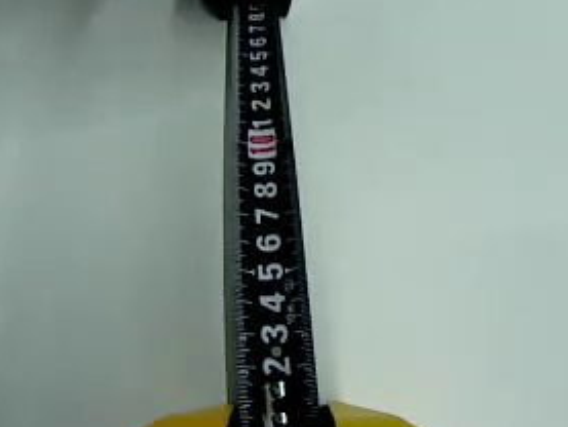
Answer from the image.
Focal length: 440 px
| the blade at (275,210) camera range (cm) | 14.6 |
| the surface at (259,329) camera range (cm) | 12.5 |
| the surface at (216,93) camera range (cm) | 18.9 |
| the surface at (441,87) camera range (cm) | 19.3 |
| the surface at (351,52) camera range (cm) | 20.2 |
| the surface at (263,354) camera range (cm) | 12.2 |
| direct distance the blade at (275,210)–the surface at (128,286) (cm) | 6.0 |
